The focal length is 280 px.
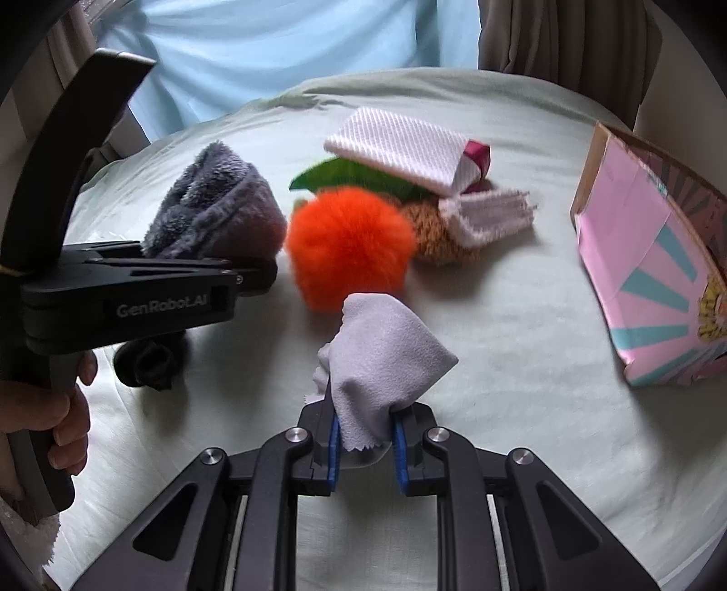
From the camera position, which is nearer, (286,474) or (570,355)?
(286,474)

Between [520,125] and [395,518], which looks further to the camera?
[520,125]

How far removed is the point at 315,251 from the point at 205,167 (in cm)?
7.8

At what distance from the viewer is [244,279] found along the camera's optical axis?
0.127 meters

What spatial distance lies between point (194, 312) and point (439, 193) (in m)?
0.144

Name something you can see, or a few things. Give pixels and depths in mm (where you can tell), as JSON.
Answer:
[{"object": "pale green bedsheet", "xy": [522, 341], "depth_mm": 135}, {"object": "black sock", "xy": [150, 358]}, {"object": "brown plush", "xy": [435, 232], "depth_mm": 147}, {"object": "pale lilac cloth", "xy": [386, 358], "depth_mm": 91}, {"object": "orange pompom", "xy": [350, 240], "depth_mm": 125}, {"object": "light blue curtain", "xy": [272, 46]}]

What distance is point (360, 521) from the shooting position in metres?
0.099

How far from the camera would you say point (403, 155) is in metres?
0.156

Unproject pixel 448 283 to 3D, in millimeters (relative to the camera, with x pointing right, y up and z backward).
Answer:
(51, 16, -161)

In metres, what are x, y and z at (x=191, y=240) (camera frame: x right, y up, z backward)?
(-0.083, 0.033, -0.112)

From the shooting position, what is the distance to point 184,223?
113 millimetres

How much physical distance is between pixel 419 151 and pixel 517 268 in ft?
0.328

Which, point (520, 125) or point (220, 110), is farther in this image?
point (220, 110)

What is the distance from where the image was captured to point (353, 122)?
0.562ft

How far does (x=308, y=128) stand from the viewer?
319mm

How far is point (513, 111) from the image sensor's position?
0.303 metres

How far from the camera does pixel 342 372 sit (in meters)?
0.093

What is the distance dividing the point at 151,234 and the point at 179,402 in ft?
0.327
